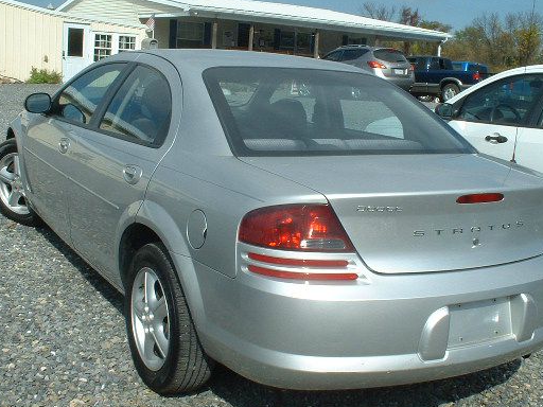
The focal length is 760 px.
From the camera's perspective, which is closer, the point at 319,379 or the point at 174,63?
the point at 319,379

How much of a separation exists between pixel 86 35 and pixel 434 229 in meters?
25.9

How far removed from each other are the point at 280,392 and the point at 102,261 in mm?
1251

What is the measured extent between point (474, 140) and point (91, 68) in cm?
328

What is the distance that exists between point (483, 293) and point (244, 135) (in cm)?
124

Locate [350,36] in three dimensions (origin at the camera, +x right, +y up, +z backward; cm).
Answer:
(377, 797, -3613)

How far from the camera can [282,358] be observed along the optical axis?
9.16 feet

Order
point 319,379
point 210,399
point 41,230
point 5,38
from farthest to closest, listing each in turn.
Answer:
point 5,38
point 41,230
point 210,399
point 319,379

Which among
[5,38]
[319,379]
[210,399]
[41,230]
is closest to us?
[319,379]

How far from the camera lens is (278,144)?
11.2ft

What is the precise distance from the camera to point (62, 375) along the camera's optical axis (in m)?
3.58

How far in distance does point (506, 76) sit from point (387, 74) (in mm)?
17517

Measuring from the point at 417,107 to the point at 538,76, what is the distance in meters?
2.29

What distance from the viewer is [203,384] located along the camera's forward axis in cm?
333

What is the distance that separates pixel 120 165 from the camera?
12.5 feet

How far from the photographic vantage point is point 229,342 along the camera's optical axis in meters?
2.93

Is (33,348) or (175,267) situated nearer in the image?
(175,267)

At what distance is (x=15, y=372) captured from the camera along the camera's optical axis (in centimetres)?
359

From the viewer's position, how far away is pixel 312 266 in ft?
9.10

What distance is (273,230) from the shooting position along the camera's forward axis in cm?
280

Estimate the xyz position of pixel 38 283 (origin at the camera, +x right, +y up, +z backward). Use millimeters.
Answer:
(-1477, -508, -4829)

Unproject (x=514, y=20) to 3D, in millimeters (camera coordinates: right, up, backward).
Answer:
(14024, 10541, -43554)

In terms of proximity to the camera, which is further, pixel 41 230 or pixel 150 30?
pixel 150 30
